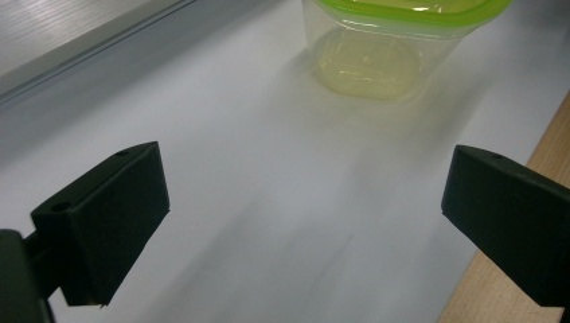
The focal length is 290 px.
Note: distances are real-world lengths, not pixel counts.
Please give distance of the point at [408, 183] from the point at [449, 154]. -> 0.033m
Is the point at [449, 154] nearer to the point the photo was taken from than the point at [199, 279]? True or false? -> False
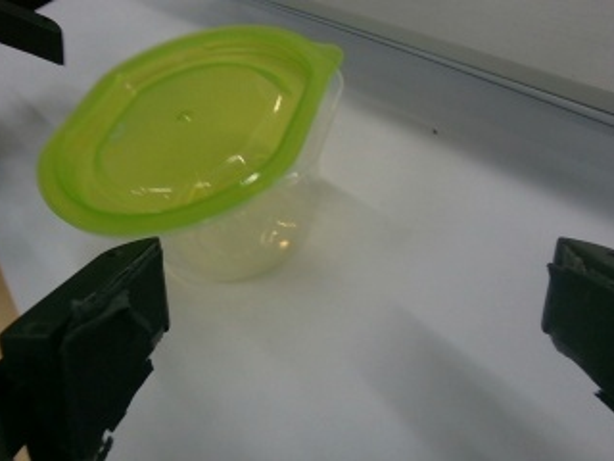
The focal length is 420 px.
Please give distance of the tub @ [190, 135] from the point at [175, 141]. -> 0.006m
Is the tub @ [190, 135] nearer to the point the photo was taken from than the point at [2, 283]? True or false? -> True
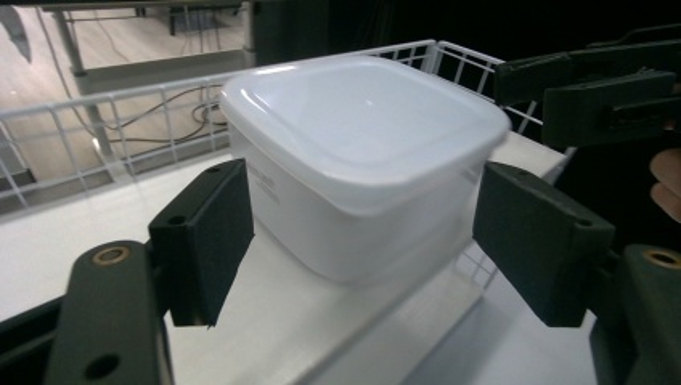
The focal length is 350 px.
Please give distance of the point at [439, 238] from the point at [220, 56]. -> 1.690m
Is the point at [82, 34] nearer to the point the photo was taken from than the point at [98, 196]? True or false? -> False
